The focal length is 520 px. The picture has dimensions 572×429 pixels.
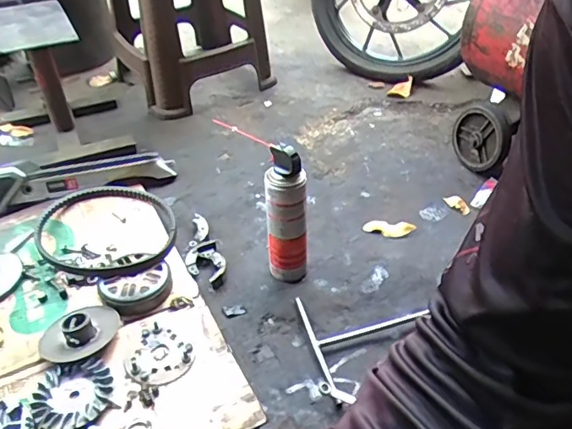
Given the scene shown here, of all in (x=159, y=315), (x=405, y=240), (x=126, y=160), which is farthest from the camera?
(x=126, y=160)

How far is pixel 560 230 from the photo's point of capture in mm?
280

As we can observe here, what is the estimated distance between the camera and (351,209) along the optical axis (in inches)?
41.34

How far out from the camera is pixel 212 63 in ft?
4.19

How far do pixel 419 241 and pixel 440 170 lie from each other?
0.23 meters

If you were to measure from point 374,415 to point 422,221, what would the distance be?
74.0 cm

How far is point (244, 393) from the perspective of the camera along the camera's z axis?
2.415ft

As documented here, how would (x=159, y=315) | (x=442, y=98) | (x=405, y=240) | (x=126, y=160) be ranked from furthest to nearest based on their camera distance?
1. (x=442, y=98)
2. (x=126, y=160)
3. (x=405, y=240)
4. (x=159, y=315)

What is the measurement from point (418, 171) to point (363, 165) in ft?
0.39

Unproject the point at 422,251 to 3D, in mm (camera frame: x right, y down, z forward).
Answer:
(248, 67, 948)

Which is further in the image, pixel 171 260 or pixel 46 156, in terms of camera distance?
pixel 46 156

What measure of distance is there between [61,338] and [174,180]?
41.9 cm

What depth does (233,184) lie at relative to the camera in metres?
1.09

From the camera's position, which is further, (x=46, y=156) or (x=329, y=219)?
(x=46, y=156)

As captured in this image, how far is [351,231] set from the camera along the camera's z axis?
995 mm

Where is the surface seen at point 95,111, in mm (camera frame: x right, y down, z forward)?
(-493, -265, 1350)

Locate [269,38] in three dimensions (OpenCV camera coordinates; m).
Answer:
(-0.047, -0.488, 1.450)

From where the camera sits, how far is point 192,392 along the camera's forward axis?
2.413 feet

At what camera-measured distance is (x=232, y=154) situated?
117.6 centimetres

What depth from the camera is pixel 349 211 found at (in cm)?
104.6

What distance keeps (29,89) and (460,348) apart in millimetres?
1415

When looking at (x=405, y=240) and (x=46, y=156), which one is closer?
(x=405, y=240)

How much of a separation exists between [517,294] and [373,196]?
78.5 cm
